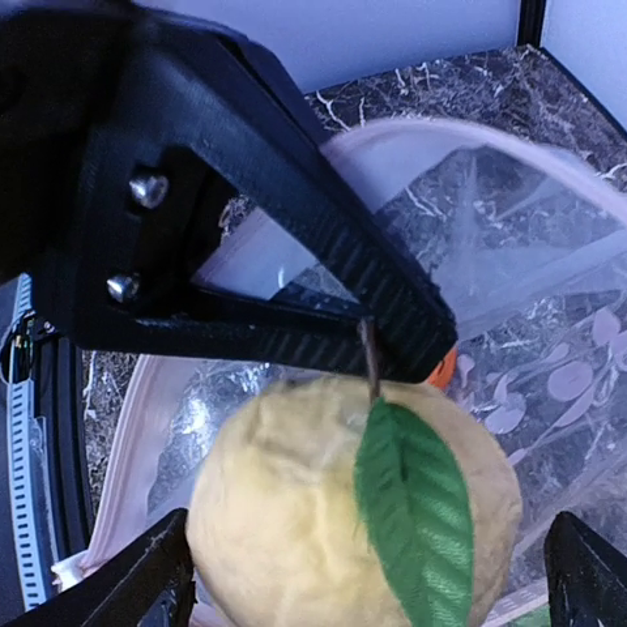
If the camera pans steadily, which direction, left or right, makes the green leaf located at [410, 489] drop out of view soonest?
left
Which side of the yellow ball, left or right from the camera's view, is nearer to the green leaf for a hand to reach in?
right
